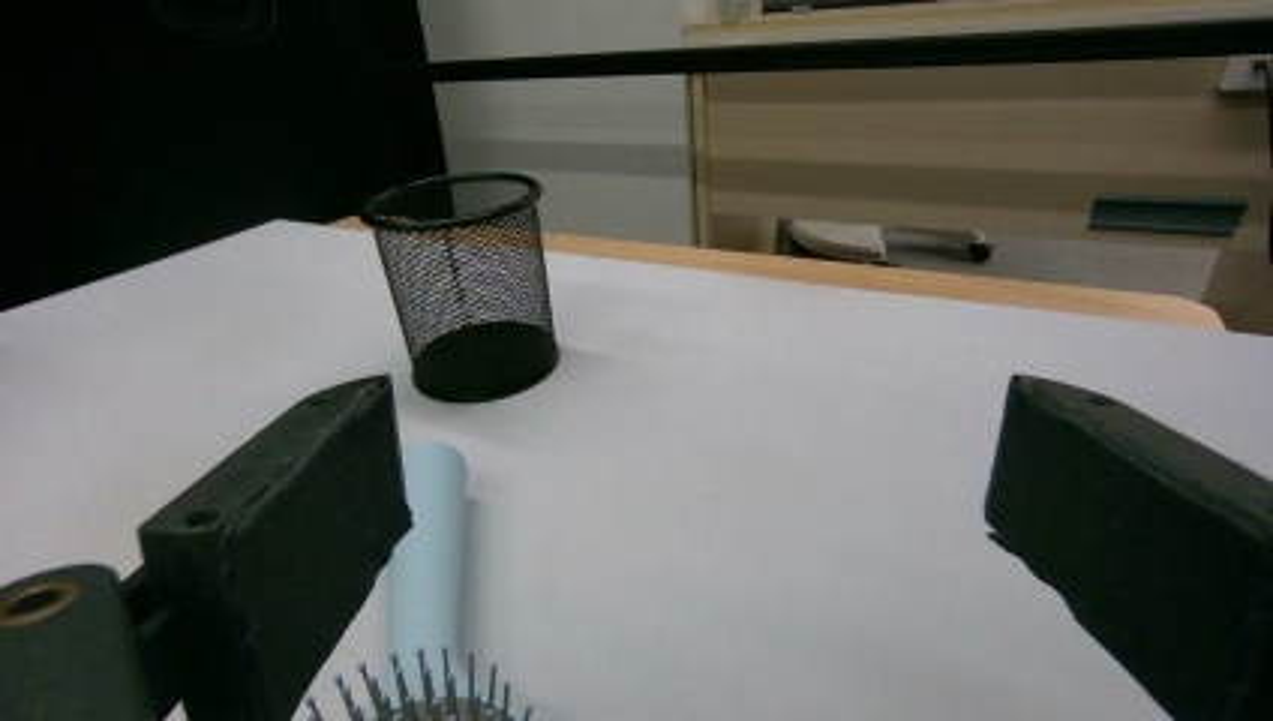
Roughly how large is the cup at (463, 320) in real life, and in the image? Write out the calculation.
Actual size ≈ 12.5 cm
Endpoints: (447, 175), (473, 402)
Size in the image = √((473 - 447)² + (402 - 175)²) = 228 px
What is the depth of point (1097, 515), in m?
0.08
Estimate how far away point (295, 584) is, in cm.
6.8
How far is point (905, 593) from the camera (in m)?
0.21
